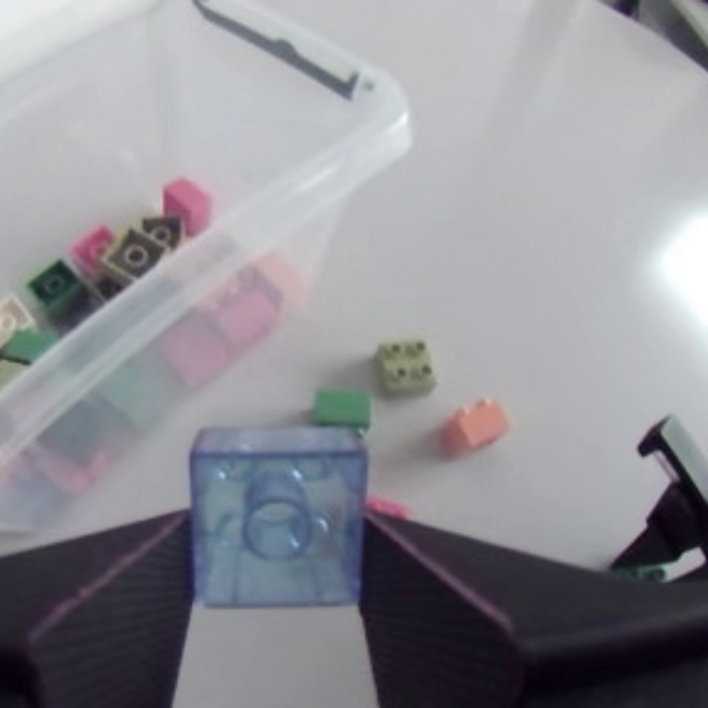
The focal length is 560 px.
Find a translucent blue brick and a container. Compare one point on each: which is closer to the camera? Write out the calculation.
Translucent blue brick: at (279, 519), depth ≈ 9.2 cm
Container: at (324, 82), depth ≈ 24.2 cm
Comparison: 9.2 < 24.2
Closer: translucent blue brick
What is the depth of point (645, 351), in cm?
37.0
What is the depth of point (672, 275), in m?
0.40
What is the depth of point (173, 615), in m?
0.09
